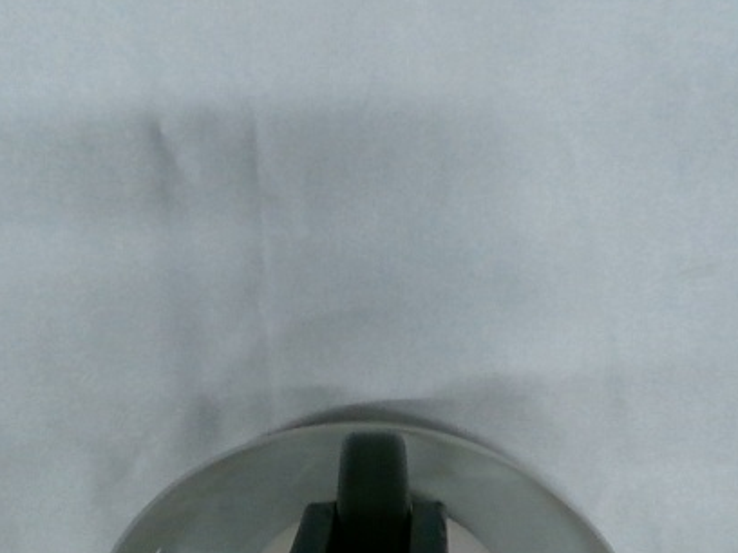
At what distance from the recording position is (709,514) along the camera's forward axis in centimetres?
22.4

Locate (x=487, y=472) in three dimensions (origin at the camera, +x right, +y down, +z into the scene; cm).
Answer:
(3.7, 6.1, 21.6)

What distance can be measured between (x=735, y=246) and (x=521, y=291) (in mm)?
65

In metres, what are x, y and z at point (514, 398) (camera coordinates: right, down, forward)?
(0.047, 0.039, 0.221)

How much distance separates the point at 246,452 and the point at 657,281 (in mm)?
137

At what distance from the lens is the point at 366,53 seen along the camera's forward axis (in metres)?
0.20

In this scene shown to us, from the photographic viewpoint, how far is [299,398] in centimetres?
22.8

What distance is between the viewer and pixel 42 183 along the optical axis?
8.59 inches

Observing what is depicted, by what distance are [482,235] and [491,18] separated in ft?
0.20

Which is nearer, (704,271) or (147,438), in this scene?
(704,271)

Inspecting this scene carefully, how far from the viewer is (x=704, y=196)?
0.20 m

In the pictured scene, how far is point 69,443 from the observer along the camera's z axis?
0.24 metres

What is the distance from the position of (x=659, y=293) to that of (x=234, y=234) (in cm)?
13.1

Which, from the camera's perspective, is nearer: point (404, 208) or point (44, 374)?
point (404, 208)

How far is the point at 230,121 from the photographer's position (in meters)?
0.21

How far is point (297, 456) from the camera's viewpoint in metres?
0.22

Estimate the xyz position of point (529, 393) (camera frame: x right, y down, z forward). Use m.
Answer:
(0.051, 0.037, 0.220)

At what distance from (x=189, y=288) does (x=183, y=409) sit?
0.04 meters

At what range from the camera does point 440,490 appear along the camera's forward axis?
8.61 inches

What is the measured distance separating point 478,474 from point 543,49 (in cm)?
12.9

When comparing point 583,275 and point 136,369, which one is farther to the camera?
point 136,369
